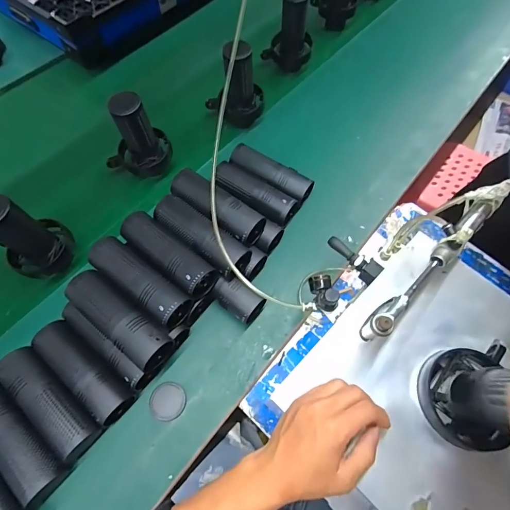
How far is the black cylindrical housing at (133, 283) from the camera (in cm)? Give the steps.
Edges: (94, 244), (184, 318)
Actual size ~ 16.9 cm
Apparent size = sqrt((184 - 94)**2 + (318 - 244)**2) = 117 px
Focal length ~ 330 px
Depth = focal length * actual size / apparent size = 330 * 16.9 / 117 = 47.7 cm
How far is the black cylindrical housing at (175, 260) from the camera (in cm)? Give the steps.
Edges: (126, 218), (211, 289)
Actual size ~ 16.7 cm
Apparent size = sqrt((211 - 126)**2 + (289 - 218)**2) = 111 px
Depth = focal length * actual size / apparent size = 330 * 16.7 / 111 = 49.6 cm
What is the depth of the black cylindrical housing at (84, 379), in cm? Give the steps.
Edges: (44, 326), (122, 415)
Actual size ~ 16.7 cm
Apparent size = sqrt((122 - 44)**2 + (415 - 326)**2) = 118 px
Depth = focal length * actual size / apparent size = 330 * 16.7 / 118 = 46.7 cm
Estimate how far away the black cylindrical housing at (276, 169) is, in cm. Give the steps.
Edges: (234, 148), (309, 194)
Actual size ~ 16.8 cm
Apparent size = sqrt((309 - 234)**2 + (194 - 148)**2) = 88 px
Depth = focal length * actual size / apparent size = 330 * 16.8 / 88 = 63.0 cm
